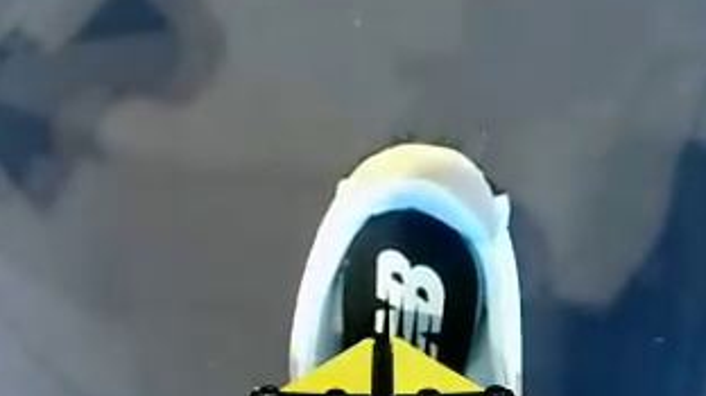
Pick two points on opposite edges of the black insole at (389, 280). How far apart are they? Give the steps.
True size ~ 5.3 cm
Endpoints: (342, 271), (477, 299)
Apparent size = sqrt((477 - 342)**2 + (299 - 271)**2) = 138 px
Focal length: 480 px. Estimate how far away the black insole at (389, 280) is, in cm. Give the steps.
Distance from the camera = focal length * true size / apparent size = 480 * 5.3 / 138 = 18.4 cm
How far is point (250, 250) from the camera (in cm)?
27.1
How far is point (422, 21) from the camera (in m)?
0.282
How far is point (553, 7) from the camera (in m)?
0.276
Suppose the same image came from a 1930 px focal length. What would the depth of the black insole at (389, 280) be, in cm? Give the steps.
Distance from the camera = focal length * true size / apparent size = 1930 * 5.3 / 138 = 74.1 cm
